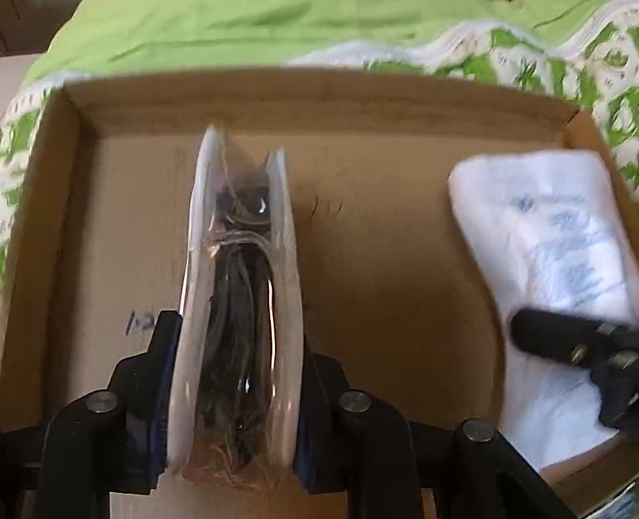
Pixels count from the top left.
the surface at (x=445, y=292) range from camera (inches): 7.1
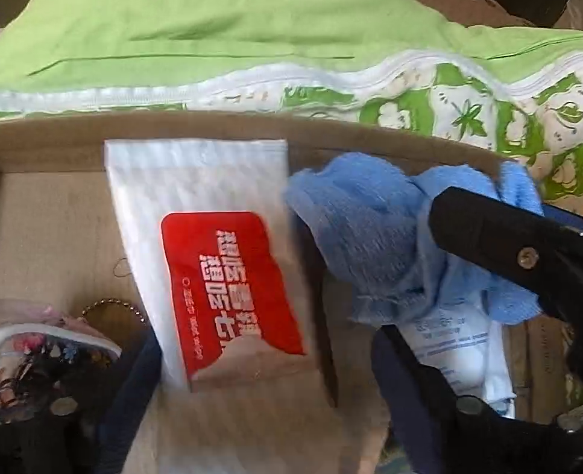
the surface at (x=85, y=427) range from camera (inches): 2.4
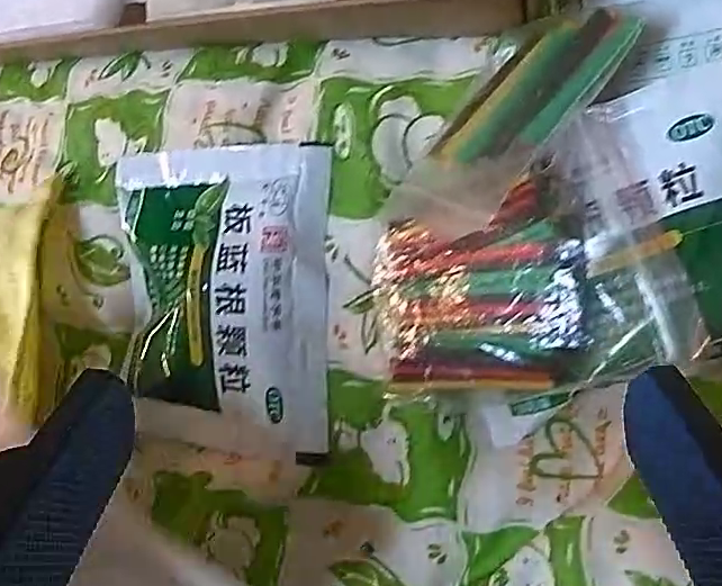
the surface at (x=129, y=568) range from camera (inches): 5.5
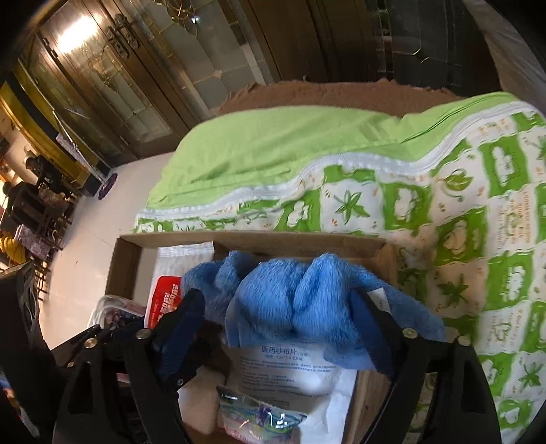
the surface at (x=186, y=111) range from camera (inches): 38.0
